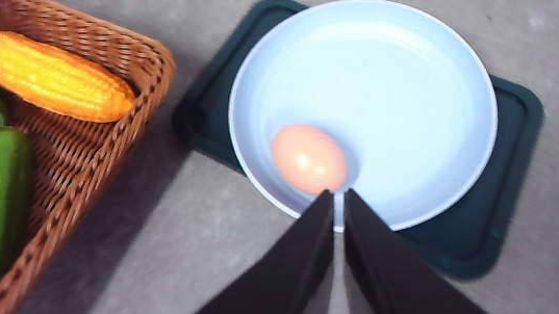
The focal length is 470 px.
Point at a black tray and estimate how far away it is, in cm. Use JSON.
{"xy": [460, 241], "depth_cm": 32.3}
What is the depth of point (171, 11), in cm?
44.4
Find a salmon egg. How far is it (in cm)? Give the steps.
Location: (308, 156)
Edges: (280, 129), (338, 188)
Size in the image = sqrt((338 - 280)^2 + (188 - 129)^2) = 83 px
Actual size ≈ 5.7 cm
Distance from the camera = focal length * actual size / size in the image = 470 * 5.7 / 83 = 32.3 cm
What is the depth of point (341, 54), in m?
0.398
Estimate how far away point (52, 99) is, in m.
0.346
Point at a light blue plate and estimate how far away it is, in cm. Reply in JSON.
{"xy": [371, 71], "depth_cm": 39.1}
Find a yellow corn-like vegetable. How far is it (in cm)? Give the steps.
Location: (60, 81)
Edges: (48, 110), (69, 52)
Size in the image = sqrt((69 - 48)^2 + (110 - 52)^2) = 62 px
Actual size ≈ 4.5 cm
Distance from the camera = focal length * actual size / size in the image = 470 * 4.5 / 62 = 34.1 cm
